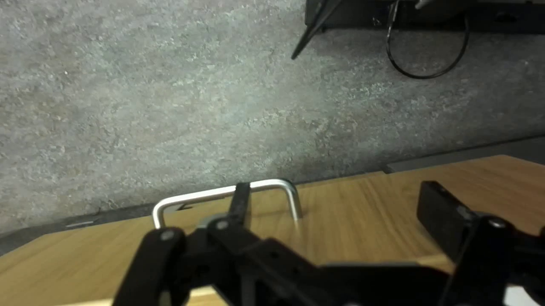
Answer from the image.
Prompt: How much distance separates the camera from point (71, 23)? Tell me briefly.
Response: 39.8 inches.

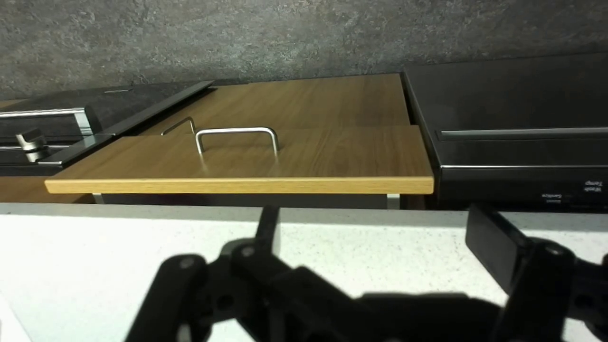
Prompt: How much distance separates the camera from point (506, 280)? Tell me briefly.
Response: 5.1 inches.

